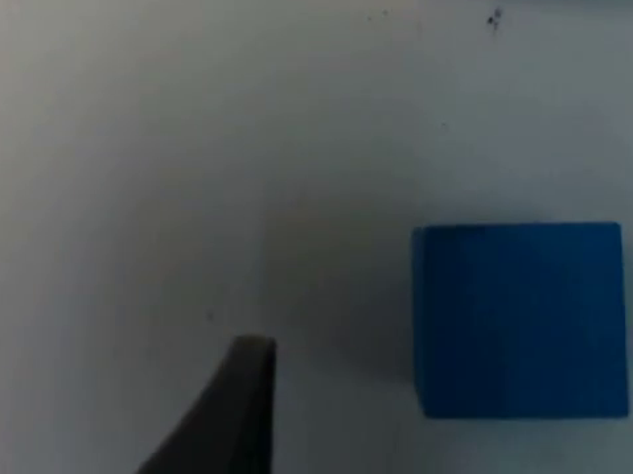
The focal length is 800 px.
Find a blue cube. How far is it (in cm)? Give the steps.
Location: (521, 303)
Opposite edges: (517, 225), (522, 416)
Size in the image = √((522 - 517)² + (416 - 225)²) = 191 px
True size ≈ 4.8 cm
Distance from the camera = focal length × true size / size in the image = 800 × 4.8 / 191 = 20.1 cm
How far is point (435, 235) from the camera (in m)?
0.21
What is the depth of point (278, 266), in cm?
26.3
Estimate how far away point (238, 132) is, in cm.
27.0
